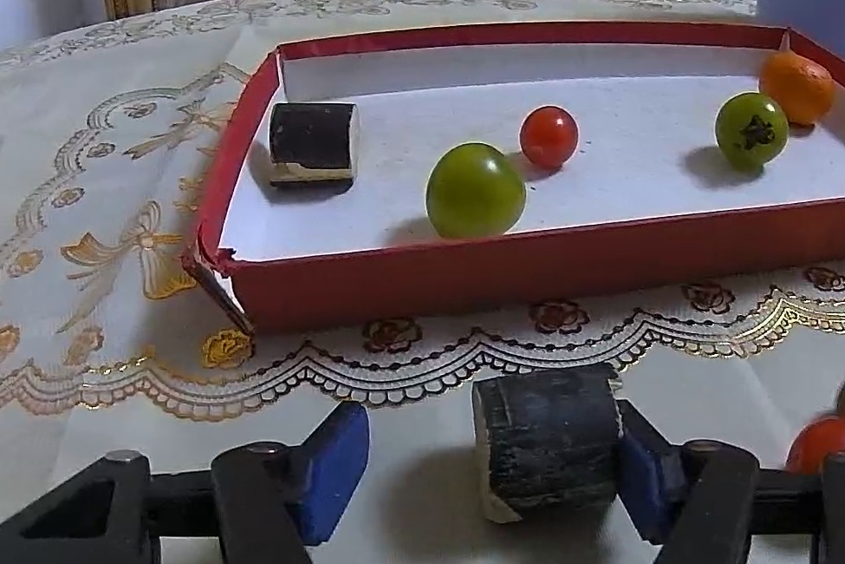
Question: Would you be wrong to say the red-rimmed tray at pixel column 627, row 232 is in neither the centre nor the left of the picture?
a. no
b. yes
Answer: a

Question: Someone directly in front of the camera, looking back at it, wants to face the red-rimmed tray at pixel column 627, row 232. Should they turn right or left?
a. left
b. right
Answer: a

